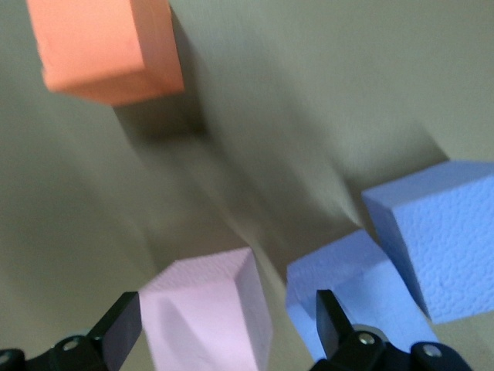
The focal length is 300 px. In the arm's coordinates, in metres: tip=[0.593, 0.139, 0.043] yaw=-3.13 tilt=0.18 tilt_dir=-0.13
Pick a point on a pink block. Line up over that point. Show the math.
Pink block: at (206, 321)
Spot straight below the gripper: (229, 295)
Error right in the image ~ -0.010 m
Error up in the image ~ -0.011 m
Image right, in the arm's axes = (cos(yaw), sin(yaw)) = (cos(-3.13), sin(-3.13)) = (-1.000, -0.012)
Image up, in the arm's axes = (-sin(yaw), cos(yaw)) = (0.012, -1.000)
Move = error right * image right + error up * image up = -0.010 * (-1.000, -0.012) + (-0.011) * (0.012, -1.000) = (0.010, 0.011) m
Goal = tip + move = (0.593, 0.139) + (0.010, 0.011) = (0.603, 0.150) m
Distance to move = sqrt(0.010**2 + 0.011**2) = 0.015 m
Lined up to begin with (within 0.02 m)? 0.015 < 0.02, so yes
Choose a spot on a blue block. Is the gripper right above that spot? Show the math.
Blue block: at (433, 216)
Spot straight below the gripper: (229, 295)
Error right in the image ~ 0.098 m
Error up in the image ~ 0.048 m
Image right, in the arm's axes = (cos(yaw), sin(yaw)) = (cos(-3.13), sin(-3.13)) = (-1.000, -0.012)
Image up, in the arm's axes = (-sin(yaw), cos(yaw)) = (0.012, -1.000)
Move = error right * image right + error up * image up = 0.098 * (-1.000, -0.012) + 0.048 * (0.012, -1.000) = (-0.097, -0.049) m
Goal = tip + move = (0.593, 0.139) + (-0.097, -0.049) = (0.496, 0.090) m
Distance to move = sqrt((-0.097)**2 + (-0.049)**2) = 0.109 m
Lined up (within 0.02 m)? 0.109 >= 0.02, so no
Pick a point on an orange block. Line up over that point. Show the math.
Orange block: at (106, 50)
Spot straight below the gripper: (229, 295)
Error right in the image ~ -0.062 m
Error up in the image ~ 0.133 m
Image right, in the arm's axes = (cos(yaw), sin(yaw)) = (cos(-3.13), sin(-3.13)) = (-1.000, -0.012)
Image up, in the arm's axes = (-sin(yaw), cos(yaw)) = (0.012, -1.000)
Move = error right * image right + error up * image up = -0.062 * (-1.000, -0.012) + 0.133 * (0.012, -1.000) = (0.064, -0.132) m
Goal = tip + move = (0.593, 0.139) + (0.064, -0.132) = (0.657, 0.007) m
Distance to move = sqrt(0.064**2 + (-0.132)**2) = 0.147 m
Lined up to begin with (within 0.02 m)? 0.147 >= 0.02, so no
